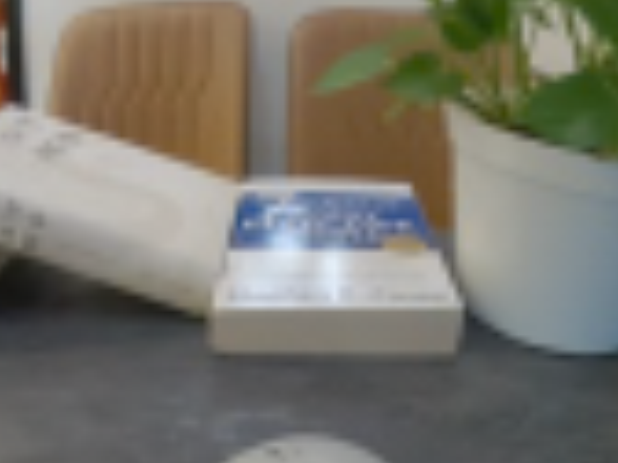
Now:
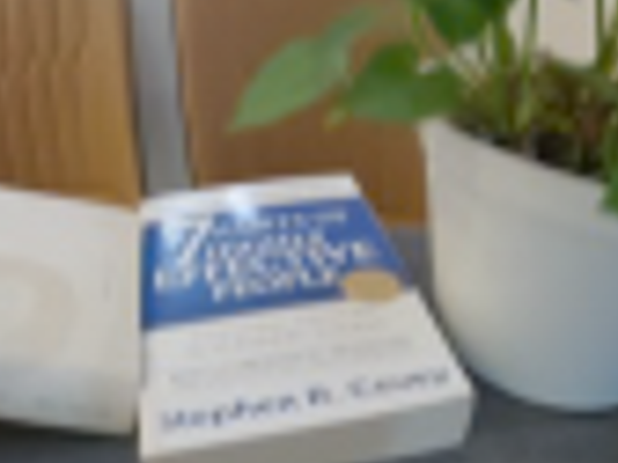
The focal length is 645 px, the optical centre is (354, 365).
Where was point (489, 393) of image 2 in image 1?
[487, 331]
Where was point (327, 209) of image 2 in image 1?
[384, 200]
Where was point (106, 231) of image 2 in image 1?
[212, 189]
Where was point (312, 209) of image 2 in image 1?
[373, 198]
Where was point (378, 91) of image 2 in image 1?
[410, 81]
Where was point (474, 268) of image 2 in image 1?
[475, 222]
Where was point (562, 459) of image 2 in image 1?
[533, 378]
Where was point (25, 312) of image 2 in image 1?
[144, 216]
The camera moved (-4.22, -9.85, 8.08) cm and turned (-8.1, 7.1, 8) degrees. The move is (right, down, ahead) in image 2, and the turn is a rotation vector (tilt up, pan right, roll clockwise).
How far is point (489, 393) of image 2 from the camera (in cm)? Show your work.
In image 1: (487, 331)
Lens distortion: small
With the camera's turn undone = (487, 331) rotated by (8.1, -7.1, -8) degrees = (395, 227)
Disparity in y = 227 - 393 = -166 px
Pixels from centre = 227 - 365 = -138 px
Depth = (focal length * move down - pixels from centre * move ahead) / disparity = (645 * (-9.85) - (-138) * 8.08) / (-166) = (-6353.25 - (-1115.04)) / (-166) = -5238.21 / (-166) = 31.6 cm
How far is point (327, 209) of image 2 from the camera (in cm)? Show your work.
In image 1: (384, 200)
Lens distortion: small
With the camera's turn undone = (384, 200) rotated by (8.1, -7.1, -8) degrees = (272, 101)
Disparity in y = 101 - 209 = -108 px
Pixels from centre = 101 - 365 = -264 px
Depth = (focal length * move down - pixels from centre * move ahead) / disparity = (645 * (-9.85) - (-264) * 8.08) / (-108) = (-6353.25 - (-2133.12)) / (-108) = -4220.13 / (-108) = 39.1 cm
